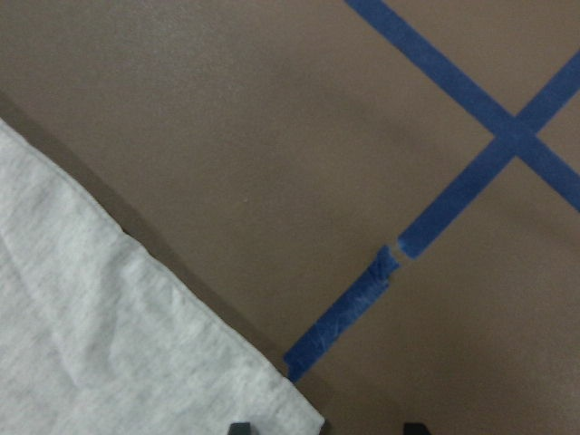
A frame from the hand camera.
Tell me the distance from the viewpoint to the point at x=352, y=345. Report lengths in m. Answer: 0.155 m
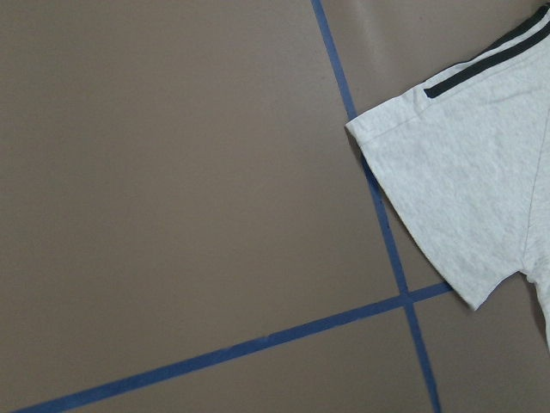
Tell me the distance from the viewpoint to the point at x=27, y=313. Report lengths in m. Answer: 0.226 m
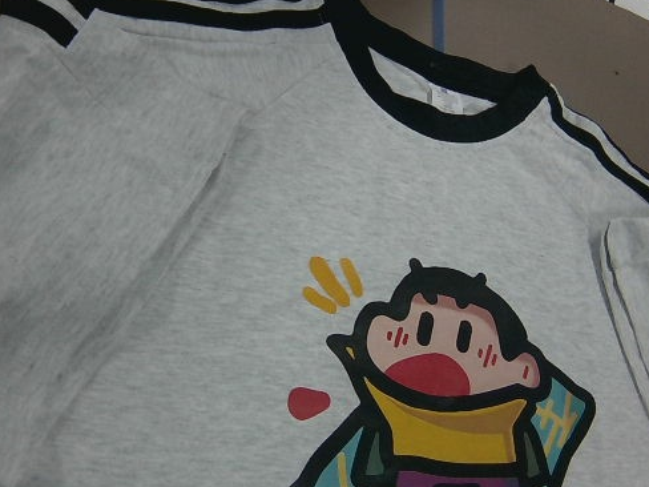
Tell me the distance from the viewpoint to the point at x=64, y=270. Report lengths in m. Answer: 0.282 m
